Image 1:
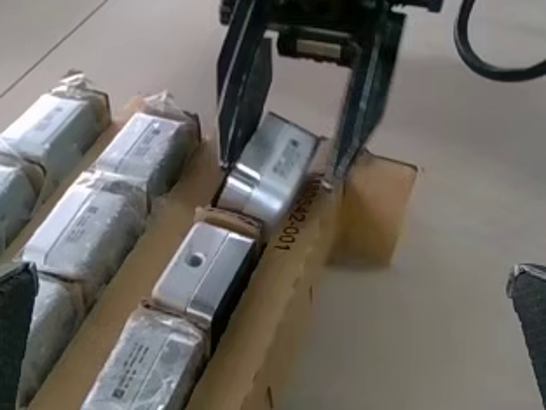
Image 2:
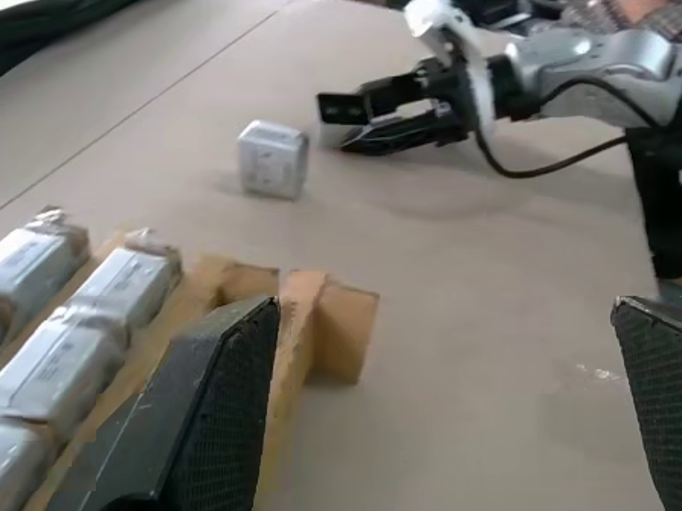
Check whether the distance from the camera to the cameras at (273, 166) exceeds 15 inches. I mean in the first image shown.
no
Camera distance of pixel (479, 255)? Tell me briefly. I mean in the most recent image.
Depth: 14.3 inches.
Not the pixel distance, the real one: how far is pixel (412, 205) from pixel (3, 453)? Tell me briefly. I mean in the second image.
approx 11.1 inches
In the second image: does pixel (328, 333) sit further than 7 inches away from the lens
yes
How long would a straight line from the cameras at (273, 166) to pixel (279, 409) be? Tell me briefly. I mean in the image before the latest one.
Close to 3.3 inches.
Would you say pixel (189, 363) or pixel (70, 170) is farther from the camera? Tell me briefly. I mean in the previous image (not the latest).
Pixel (70, 170) sits farther back.
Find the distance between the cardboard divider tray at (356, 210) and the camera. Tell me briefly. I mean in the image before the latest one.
10.7 inches from the camera.
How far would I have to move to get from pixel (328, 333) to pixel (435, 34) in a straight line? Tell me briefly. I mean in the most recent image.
9.0 inches
